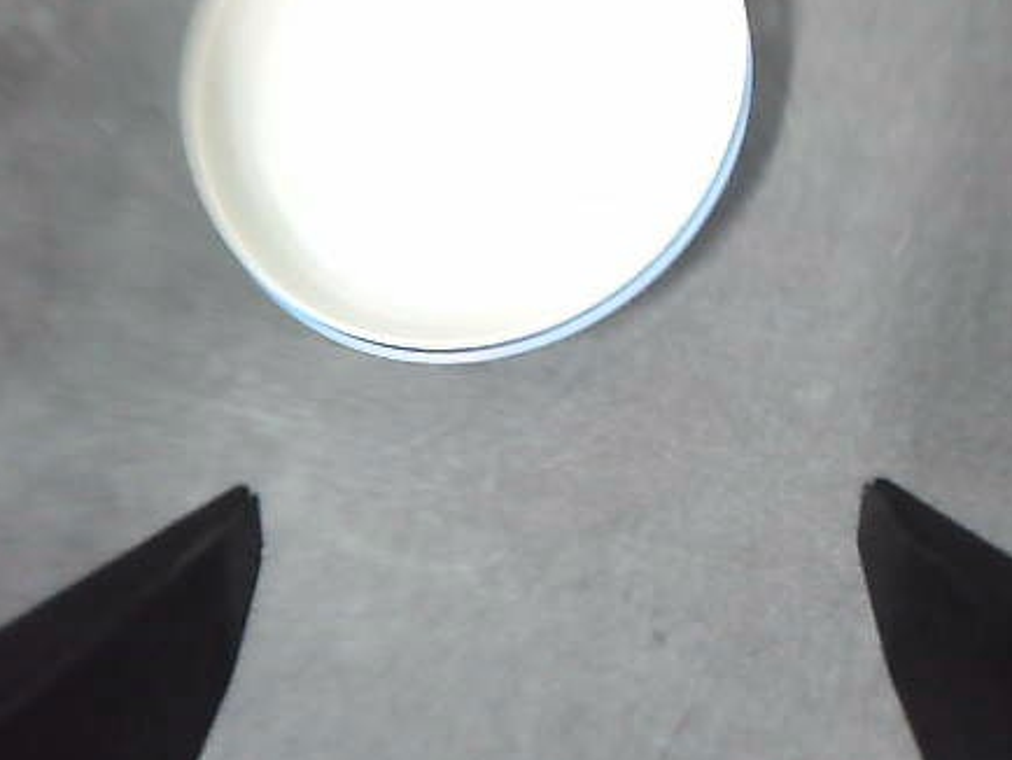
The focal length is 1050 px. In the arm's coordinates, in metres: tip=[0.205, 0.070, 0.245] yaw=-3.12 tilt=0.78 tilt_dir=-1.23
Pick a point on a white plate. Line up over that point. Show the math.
White plate: at (472, 75)
Going straight down, the gripper lands at: (764, 613)
Offset right in the picture: about -0.095 m
Offset up in the picture: about 0.190 m
Picture right, in the arm's axes = (cos(yaw), sin(yaw)) = (cos(-3.12), sin(-3.12)) = (-1.000, -0.022)
Picture up, in the arm's axes = (-sin(yaw), cos(yaw)) = (0.022, -1.000)
Move = offset right * picture right + offset up * picture up = -0.095 * (-1.000, -0.022) + 0.190 * (0.022, -1.000) = (0.099, -0.188) m
Target = tip + move = (0.205, 0.070) + (0.099, -0.188) = (0.304, -0.118) m
Distance to move = sqrt(0.099^2 + (-0.188)^2) = 0.212 m
Lined up already (within 0.02 m)? 0.212 >= 0.02, so no
